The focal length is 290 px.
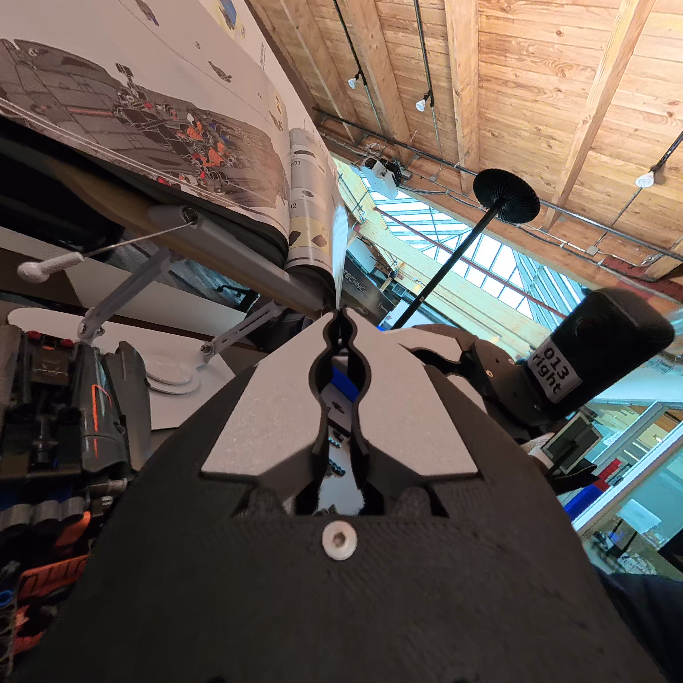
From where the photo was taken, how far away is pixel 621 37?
1.799 metres

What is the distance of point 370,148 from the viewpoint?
495.8cm

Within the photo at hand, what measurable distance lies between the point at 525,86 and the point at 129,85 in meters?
3.887

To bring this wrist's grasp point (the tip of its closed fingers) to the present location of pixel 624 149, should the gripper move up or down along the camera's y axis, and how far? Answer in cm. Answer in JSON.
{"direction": "up", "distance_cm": 172.6}

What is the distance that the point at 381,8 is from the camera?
120.46 inches

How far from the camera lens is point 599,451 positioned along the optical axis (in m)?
4.233

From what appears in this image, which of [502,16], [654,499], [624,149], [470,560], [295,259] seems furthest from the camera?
[654,499]

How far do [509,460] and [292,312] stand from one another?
54.8 centimetres

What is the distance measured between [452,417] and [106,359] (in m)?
0.223

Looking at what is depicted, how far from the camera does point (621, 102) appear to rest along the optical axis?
2.321 m

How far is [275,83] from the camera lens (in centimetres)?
34.8

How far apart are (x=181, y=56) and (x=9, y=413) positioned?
251 mm

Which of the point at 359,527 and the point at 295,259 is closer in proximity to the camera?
the point at 359,527

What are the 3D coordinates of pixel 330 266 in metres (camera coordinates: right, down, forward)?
(-0.011, -0.078, 0.300)

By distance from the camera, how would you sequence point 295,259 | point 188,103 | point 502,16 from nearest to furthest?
point 188,103 → point 295,259 → point 502,16

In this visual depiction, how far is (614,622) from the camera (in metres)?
0.044

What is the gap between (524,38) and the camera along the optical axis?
2.398 meters

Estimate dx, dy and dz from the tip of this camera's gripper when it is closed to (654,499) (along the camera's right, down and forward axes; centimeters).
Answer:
(355.4, 181.0, 310.0)

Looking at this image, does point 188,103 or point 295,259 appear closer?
point 188,103

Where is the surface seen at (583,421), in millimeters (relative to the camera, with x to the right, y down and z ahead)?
(1375, 455, 1626)

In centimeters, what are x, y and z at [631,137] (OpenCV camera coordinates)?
(250.9, -176.4, 247.8)

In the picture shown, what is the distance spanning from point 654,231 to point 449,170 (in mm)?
2611

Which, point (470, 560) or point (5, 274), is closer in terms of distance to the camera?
point (470, 560)

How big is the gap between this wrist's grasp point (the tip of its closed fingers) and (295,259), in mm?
156

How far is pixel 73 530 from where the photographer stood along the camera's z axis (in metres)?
0.122

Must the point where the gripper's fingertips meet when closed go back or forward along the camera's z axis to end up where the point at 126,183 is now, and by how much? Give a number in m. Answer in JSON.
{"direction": "forward", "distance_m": 0.028}

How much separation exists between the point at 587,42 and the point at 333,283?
338.7cm
